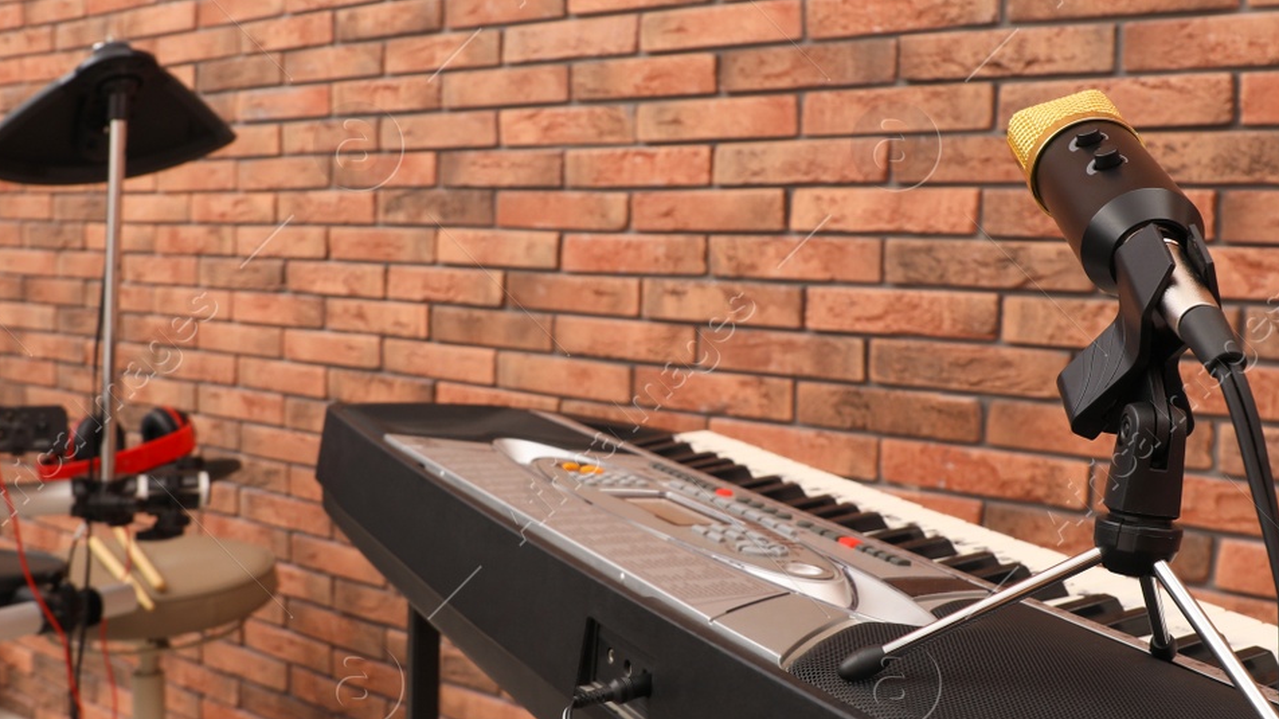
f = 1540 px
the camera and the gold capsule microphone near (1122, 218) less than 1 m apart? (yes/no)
Yes
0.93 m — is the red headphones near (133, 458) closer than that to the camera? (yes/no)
No
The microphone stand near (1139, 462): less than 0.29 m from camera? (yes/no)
No
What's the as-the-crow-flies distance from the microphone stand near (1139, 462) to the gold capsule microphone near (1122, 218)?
0.11 m
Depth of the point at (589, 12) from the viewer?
1.82 m
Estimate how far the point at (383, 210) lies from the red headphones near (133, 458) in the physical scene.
0.61 m
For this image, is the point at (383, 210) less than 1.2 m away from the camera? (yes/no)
No
